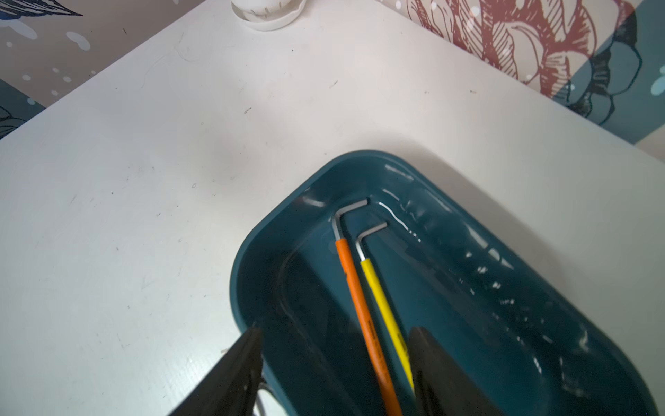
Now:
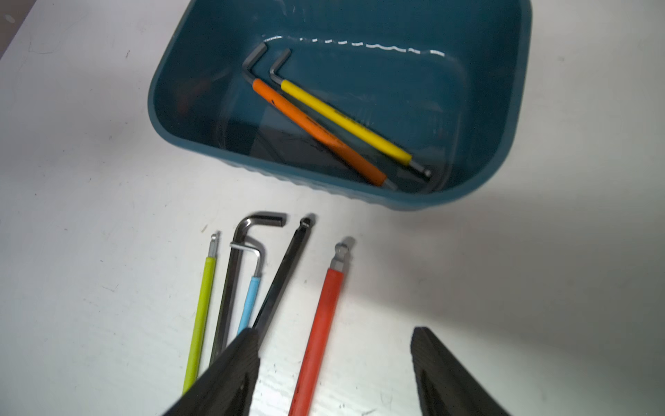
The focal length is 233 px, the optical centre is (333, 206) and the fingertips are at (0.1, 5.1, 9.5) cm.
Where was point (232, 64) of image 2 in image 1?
[330, 202]
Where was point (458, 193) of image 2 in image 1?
out of view
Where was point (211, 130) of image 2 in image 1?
[278, 260]
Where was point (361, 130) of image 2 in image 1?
[412, 374]
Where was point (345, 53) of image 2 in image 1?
[440, 276]
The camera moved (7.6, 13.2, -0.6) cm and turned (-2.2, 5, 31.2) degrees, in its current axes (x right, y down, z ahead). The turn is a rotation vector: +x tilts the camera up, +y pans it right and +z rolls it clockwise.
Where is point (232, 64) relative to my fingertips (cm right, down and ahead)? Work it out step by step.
Same point in image 1: (330, 202)
Lens distortion: small
With the camera's turn undone = (330, 202) rotated by (2.2, -5, -31.2) degrees = (307, 201)
Shift in y = 201 − 64 = 137 px
Pixels from centre = 201 − 206 = -5 px
Depth = (focal length × move down − pixels from centre × move ahead) / shift = (233 × 13.2 − (-5) × (-0.6)) / 137 = (3075.6 − 3) / 137 = 3072.6 / 137 = 22.4 cm
Right of the camera ≈ -9.7 cm
Down from the camera ≈ -12.7 cm
Offset = (right, down, depth) − fingertips = (-9.7, -12.7, 22.4) − (0.1, 5.1, 9.5) = (-9.8, -17.8, 12.9) cm
Would closing now pinch that exact spot? no
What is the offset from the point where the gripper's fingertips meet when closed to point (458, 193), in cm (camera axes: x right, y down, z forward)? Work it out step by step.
Same point in image 1: out of view, so can't triangulate
Depth ≈ 11.9 cm
Right of the camera = (x − centre x) × depth / focal length = (458 − 333) × 11.9 / 233 = 6.4 cm
Down from the camera = (y − centre y) × depth / focal length = (193 − 206) × 11.9 / 233 = -0.7 cm
Offset = (right, down, depth) − fingertips = (6.4, -0.7, 11.9) − (0.1, 5.1, 9.5) = (6.3, -5.8, 2.4) cm
Would closing now pinch that exact spot? no
